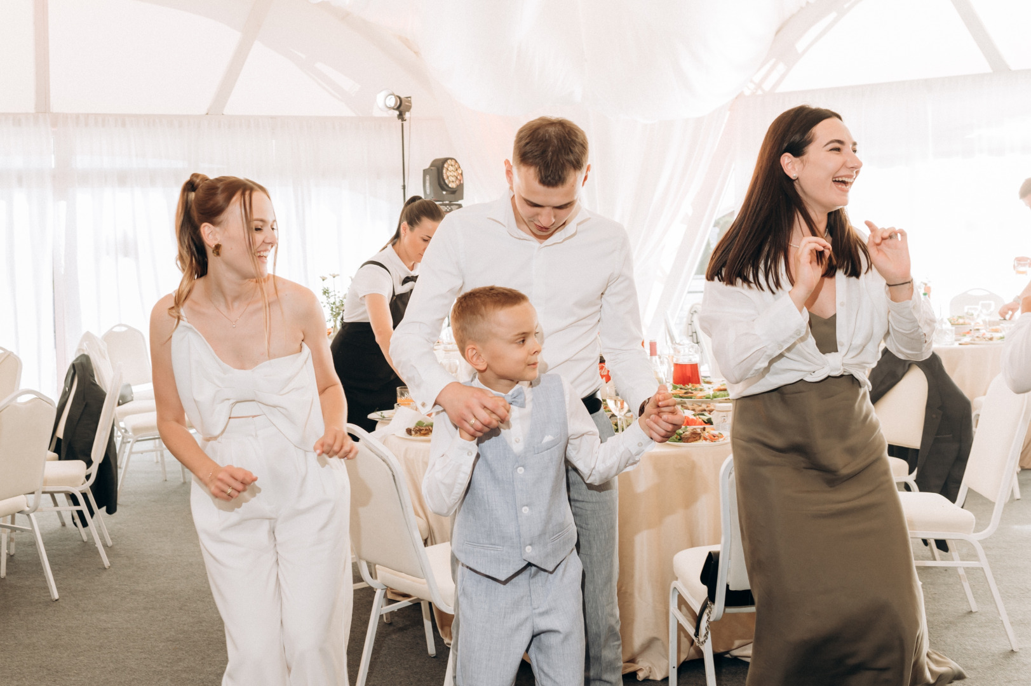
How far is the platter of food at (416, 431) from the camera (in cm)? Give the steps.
Edges: (404, 430), (432, 430)
Actual span ≈ 10.7 cm
Span in pixels = 432 − 404 = 28 px
Focal length ≈ 810 px
Distance = focal length × actual span / span in pixels = 810 × 10.7 / 28 = 309.5 cm
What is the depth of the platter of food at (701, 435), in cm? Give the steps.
Edges: (669, 439), (727, 438)
Actual span ≈ 20.0 cm
Span in pixels = √((727 − 669)² + (439 − 438)²) = 58 px
Distance = focal length × actual span / span in pixels = 810 × 20.0 / 58 = 279.3 cm
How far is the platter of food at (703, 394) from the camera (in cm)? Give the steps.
Edges: (672, 394), (728, 392)
Actual span ≈ 23.7 cm
Span in pixels = √((728 − 672)² + (394 − 392)²) = 56 px
Distance = focal length × actual span / span in pixels = 810 × 23.7 / 56 = 342.8 cm
